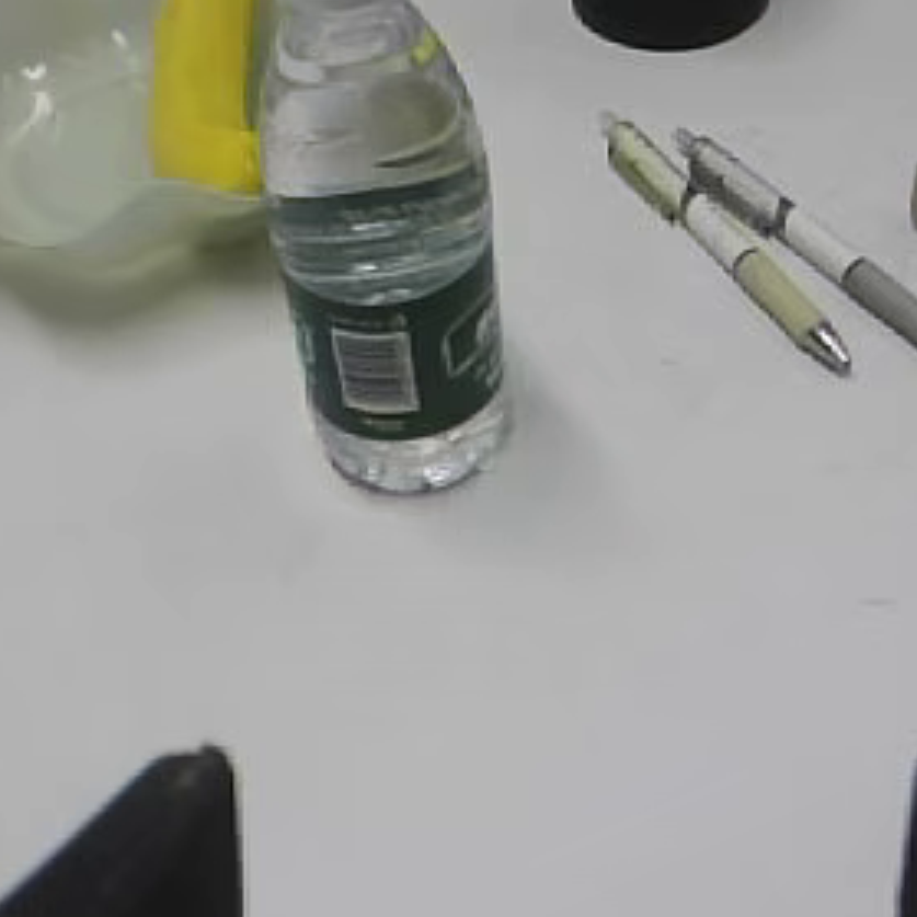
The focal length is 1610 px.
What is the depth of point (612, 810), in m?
0.40
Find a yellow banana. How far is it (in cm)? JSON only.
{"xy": [205, 139], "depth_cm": 52.2}
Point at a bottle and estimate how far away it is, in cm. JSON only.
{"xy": [373, 156], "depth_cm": 38.7}
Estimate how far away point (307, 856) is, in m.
0.39
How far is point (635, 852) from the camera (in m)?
0.39
